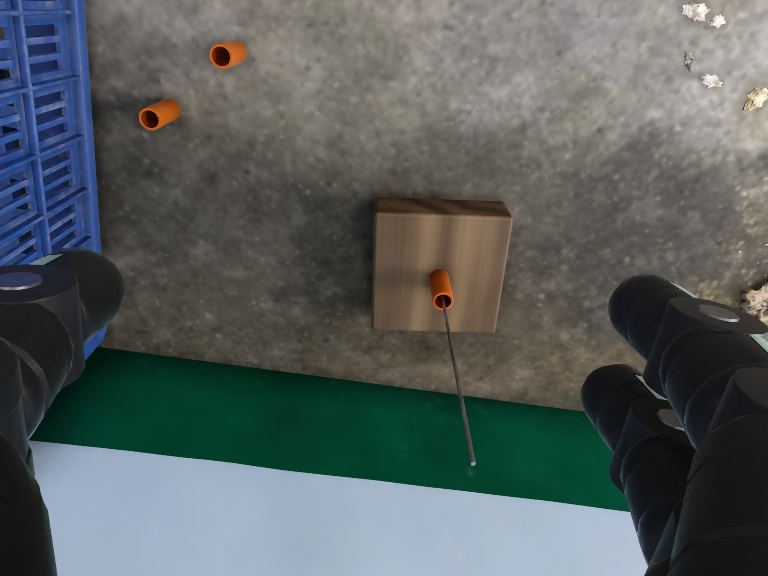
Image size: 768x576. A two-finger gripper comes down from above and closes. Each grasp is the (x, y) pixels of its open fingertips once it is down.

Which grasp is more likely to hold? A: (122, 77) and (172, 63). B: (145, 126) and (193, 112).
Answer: B

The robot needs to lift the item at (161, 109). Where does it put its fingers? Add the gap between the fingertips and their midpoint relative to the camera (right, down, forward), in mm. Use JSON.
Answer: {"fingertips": [[151, 86], [180, 134]], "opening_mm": 38, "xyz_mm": [-167, -136, 398]}

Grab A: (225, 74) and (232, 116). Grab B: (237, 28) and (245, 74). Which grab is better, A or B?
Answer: B

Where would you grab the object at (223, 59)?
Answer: [[223, 24], [243, 79]]

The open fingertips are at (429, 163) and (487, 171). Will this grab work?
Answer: No

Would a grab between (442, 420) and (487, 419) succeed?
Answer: Yes

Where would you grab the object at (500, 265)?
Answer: [[441, 418], [487, 420]]

